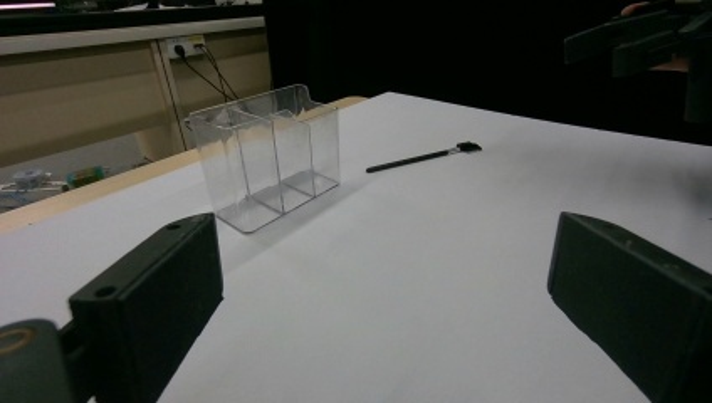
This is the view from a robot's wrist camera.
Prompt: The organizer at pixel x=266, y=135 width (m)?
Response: 0.133

